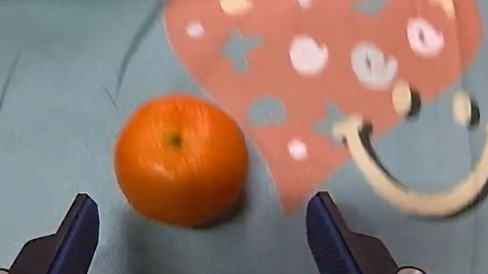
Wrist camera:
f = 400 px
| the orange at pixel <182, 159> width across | 44 mm |
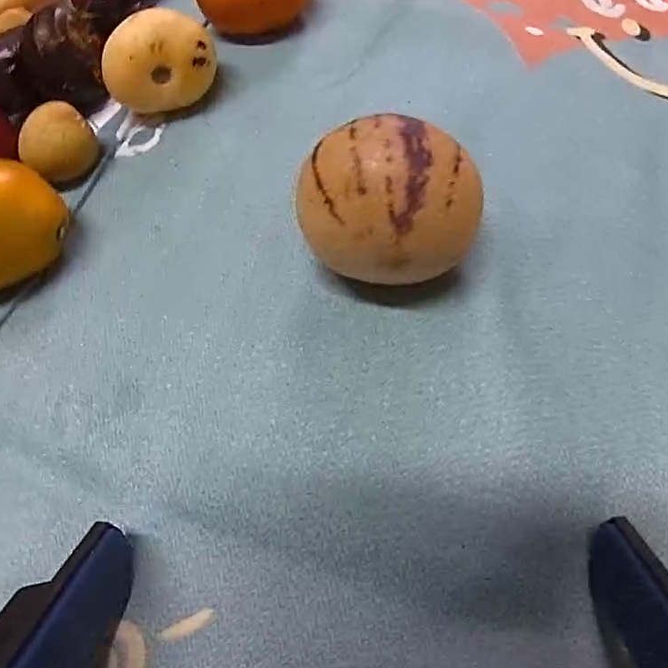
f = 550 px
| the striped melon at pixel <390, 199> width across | 40 mm |
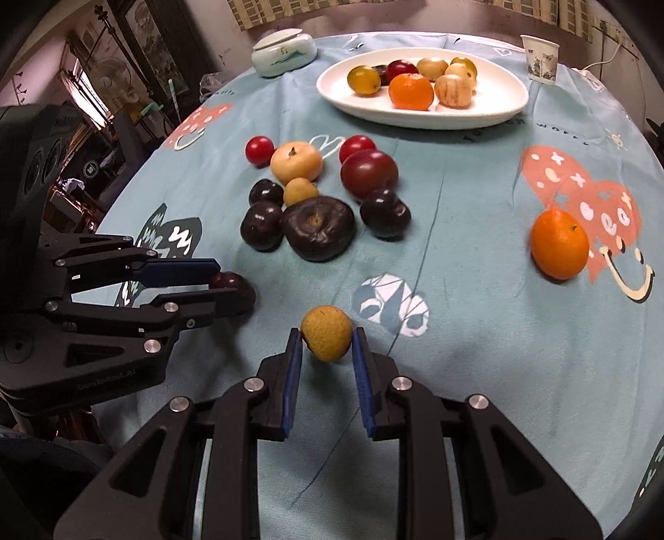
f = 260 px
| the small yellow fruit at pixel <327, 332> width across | 27 mm |
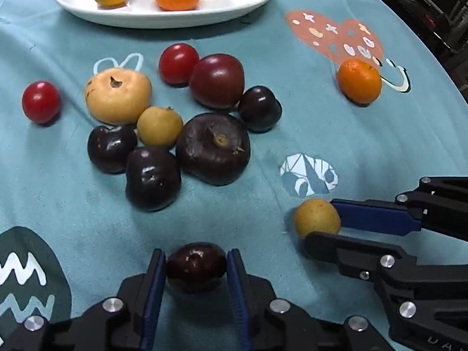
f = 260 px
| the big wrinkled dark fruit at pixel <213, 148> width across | 43 mm |
